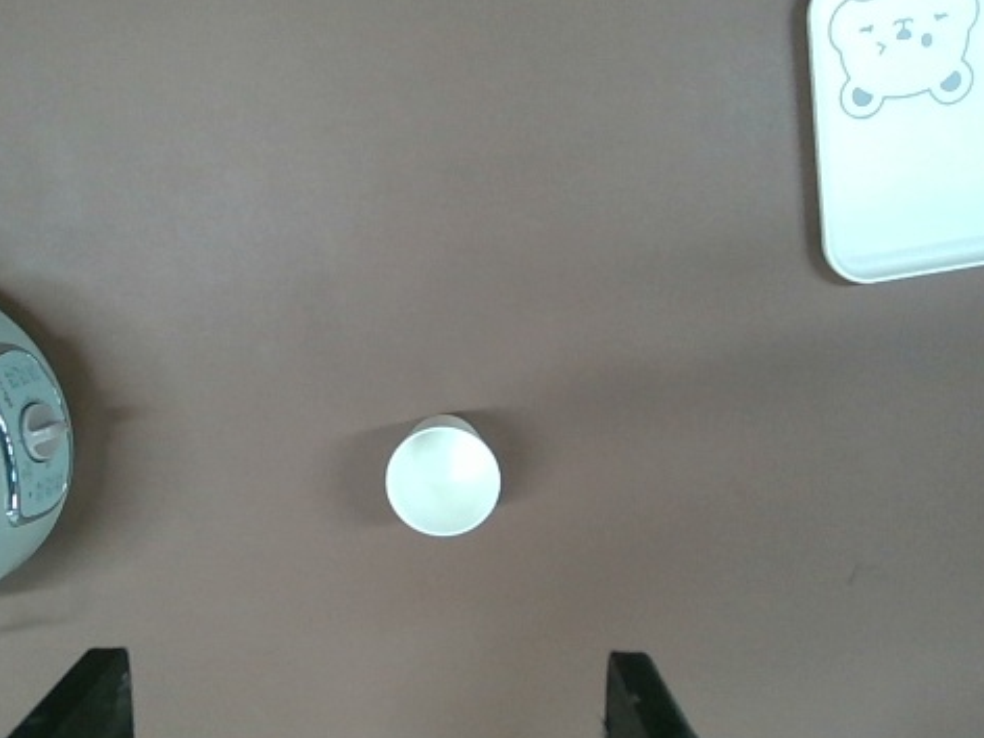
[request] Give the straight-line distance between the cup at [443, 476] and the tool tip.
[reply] ~371 millimetres
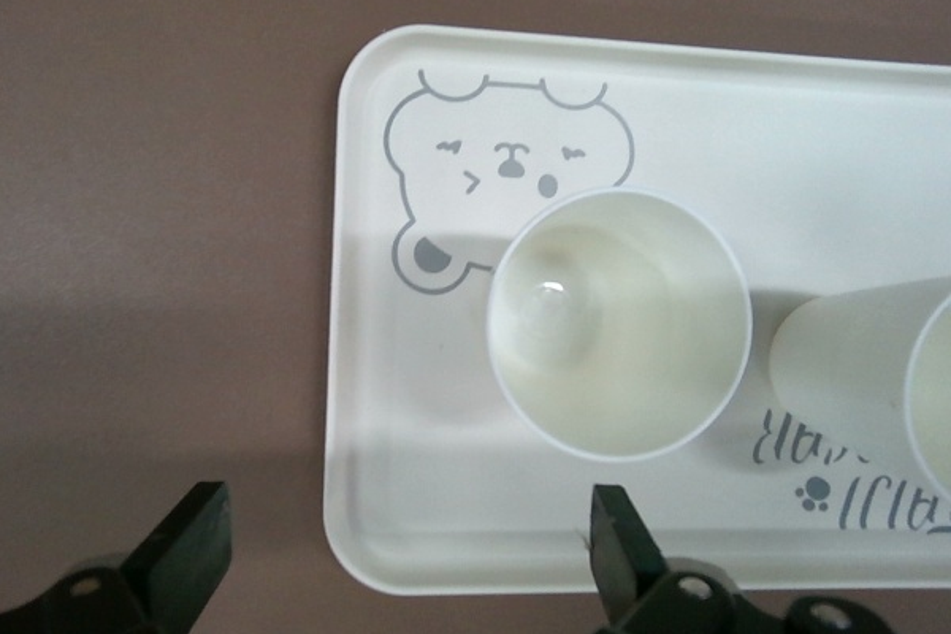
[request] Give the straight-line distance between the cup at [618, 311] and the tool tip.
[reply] ~131 millimetres
